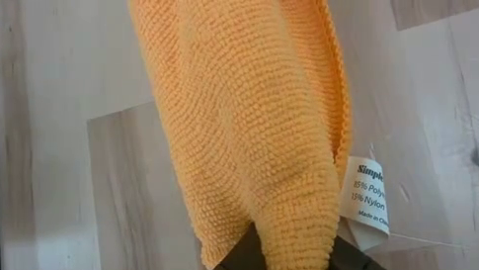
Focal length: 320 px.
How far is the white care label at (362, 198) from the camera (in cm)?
11.7
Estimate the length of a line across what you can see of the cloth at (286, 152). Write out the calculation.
Actual span ≈ 6.0 cm
Opposite edges: (180, 183), (350, 135)
Span in the image = √((350 − 180)² + (183 − 135)²) = 177 px
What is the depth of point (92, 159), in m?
0.15
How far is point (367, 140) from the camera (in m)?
0.12
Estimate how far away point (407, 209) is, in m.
0.12
